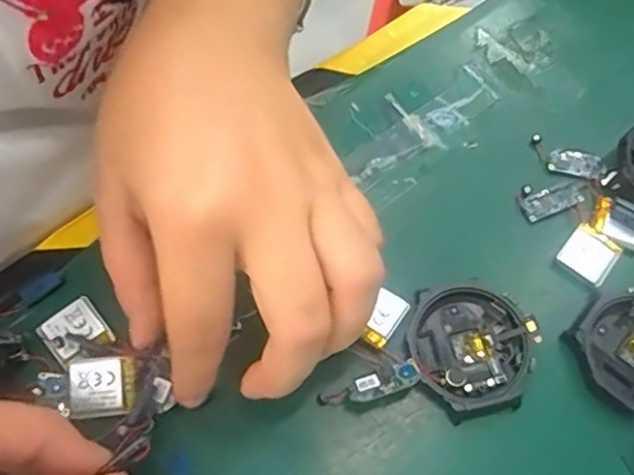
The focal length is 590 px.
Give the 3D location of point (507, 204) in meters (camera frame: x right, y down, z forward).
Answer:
(0.087, -0.015, 0.262)

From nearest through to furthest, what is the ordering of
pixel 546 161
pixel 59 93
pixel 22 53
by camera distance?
pixel 22 53 → pixel 59 93 → pixel 546 161

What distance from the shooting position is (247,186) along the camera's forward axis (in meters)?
0.182

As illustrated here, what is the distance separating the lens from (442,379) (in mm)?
224

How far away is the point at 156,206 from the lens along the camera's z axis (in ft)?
0.592

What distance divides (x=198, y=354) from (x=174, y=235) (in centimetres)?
4.0

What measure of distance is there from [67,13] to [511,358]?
199mm

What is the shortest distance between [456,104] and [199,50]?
0.131m

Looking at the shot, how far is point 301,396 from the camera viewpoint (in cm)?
22.9

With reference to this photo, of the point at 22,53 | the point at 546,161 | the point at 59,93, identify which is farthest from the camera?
the point at 546,161

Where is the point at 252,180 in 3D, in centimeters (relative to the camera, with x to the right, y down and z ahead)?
(-1.9, -1.7, 18.3)

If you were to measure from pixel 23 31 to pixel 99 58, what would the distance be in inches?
1.76

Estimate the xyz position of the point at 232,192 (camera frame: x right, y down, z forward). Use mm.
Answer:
(-25, -13, 180)

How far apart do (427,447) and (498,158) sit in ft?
0.448

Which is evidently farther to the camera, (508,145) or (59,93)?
(508,145)

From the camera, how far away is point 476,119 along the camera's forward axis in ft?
0.926

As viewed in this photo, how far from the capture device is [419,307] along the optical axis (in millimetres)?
234

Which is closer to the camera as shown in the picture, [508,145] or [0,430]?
[0,430]

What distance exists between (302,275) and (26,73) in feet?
0.386

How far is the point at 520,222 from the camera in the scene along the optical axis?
258mm

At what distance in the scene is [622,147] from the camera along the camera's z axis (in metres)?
0.256

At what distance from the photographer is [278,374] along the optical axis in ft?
0.624
